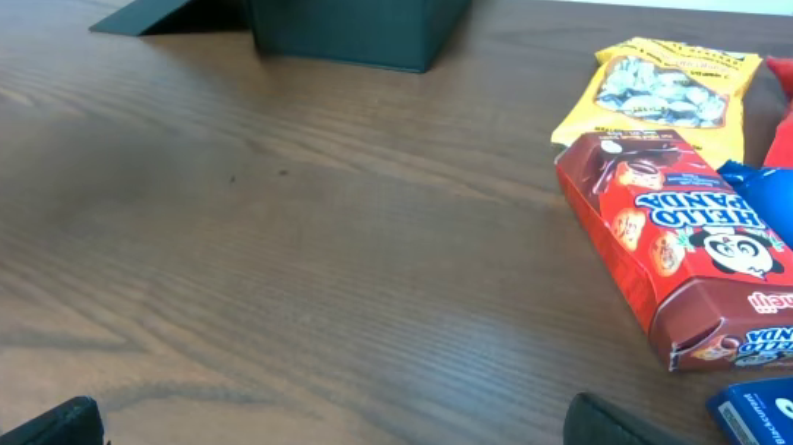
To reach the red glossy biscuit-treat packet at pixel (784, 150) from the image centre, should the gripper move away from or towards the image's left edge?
away from
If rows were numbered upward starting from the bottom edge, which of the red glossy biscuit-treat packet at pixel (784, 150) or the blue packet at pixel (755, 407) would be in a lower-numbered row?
the blue packet
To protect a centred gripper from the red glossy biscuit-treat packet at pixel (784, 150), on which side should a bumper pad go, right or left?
right
